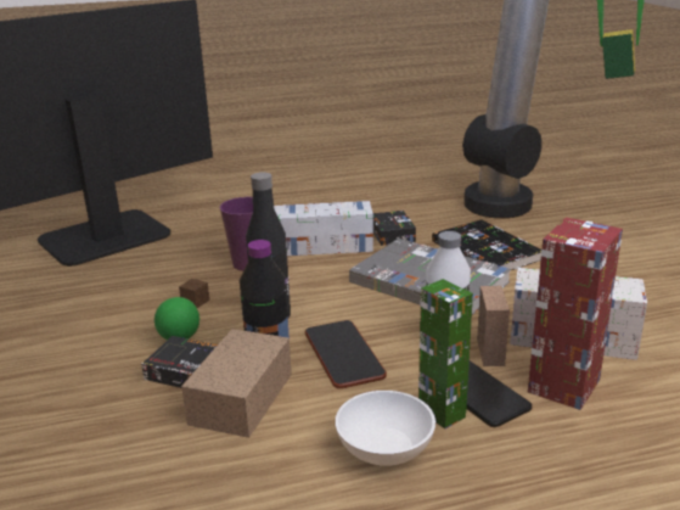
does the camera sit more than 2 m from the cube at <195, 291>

no

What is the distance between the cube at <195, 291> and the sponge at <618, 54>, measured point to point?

A straight line from the cube at <195, 291> to the sponge at <618, 54> would be 1.06 m long.

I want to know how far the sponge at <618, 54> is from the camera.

The estimated depth of the sponge at <618, 54> from the camera is 1.62 m.

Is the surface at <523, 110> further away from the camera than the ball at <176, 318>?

yes

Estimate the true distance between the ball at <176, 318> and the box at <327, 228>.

The vector from the ball at <176, 318> to the box at <327, 228> has a length of 0.38 m.

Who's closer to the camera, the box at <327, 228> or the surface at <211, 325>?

Of the box at <327, 228> and the surface at <211, 325>, the one in front from the camera's view is the surface at <211, 325>.

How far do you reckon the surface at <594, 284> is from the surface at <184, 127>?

The real-world distance between the surface at <594, 284> and the surface at <184, 127> is approximately 0.92 m.

